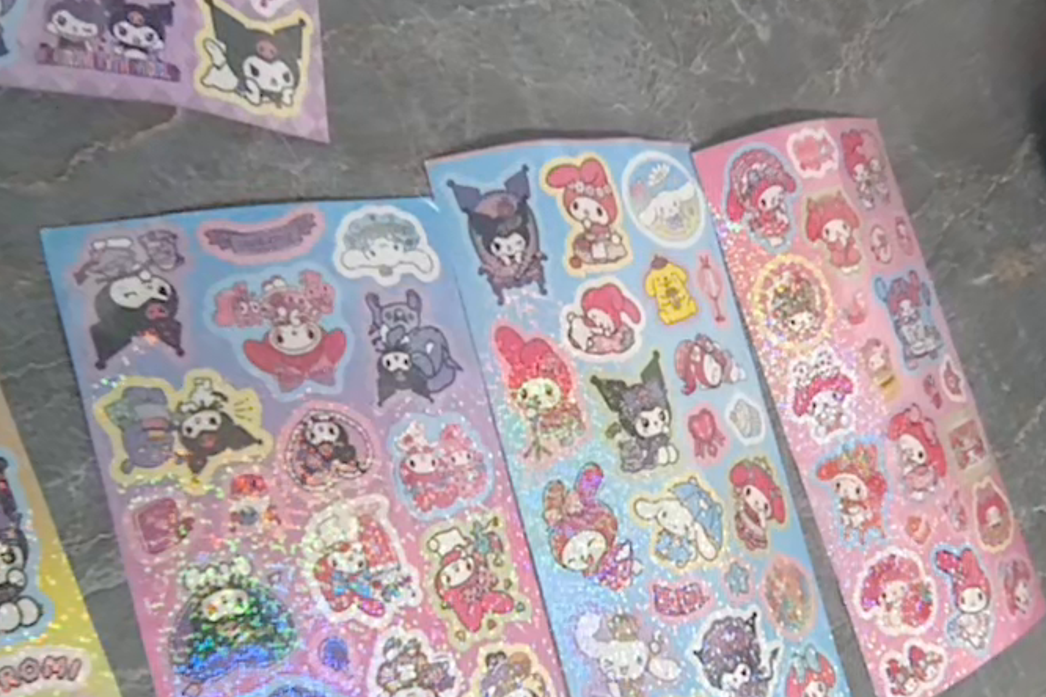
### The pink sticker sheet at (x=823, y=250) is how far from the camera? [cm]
Close to 32.6 cm.

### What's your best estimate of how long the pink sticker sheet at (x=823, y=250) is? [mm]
Around 170 mm long.

